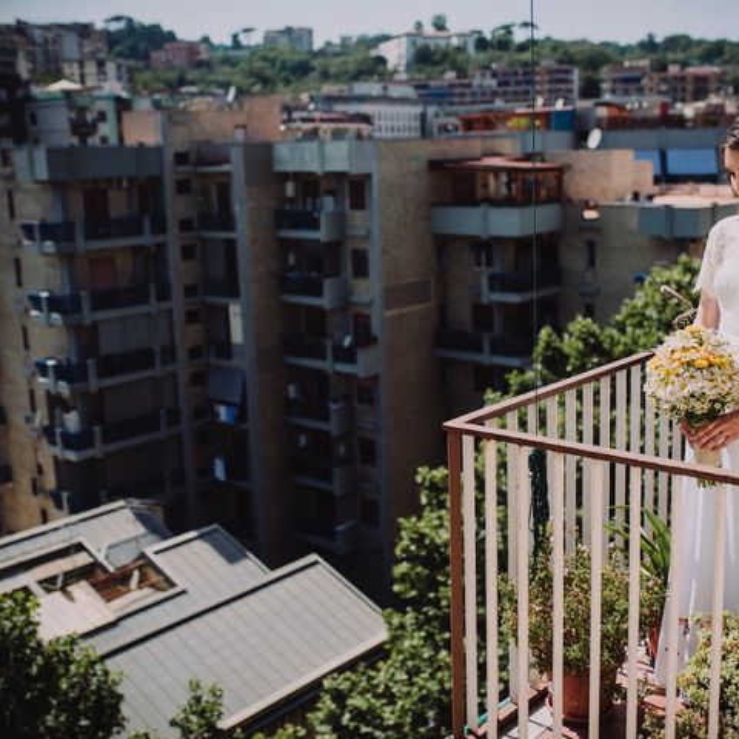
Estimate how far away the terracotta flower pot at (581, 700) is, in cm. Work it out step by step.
Edge pixels: (547, 697), (613, 697)
Actual span ~ 28.2 cm
Span in pixels = 613 - 547 = 66 px
Focal length ~ 970 px
Depth = focal length * actual span / span in pixels = 970 * 28.2 / 66 = 414.5 cm
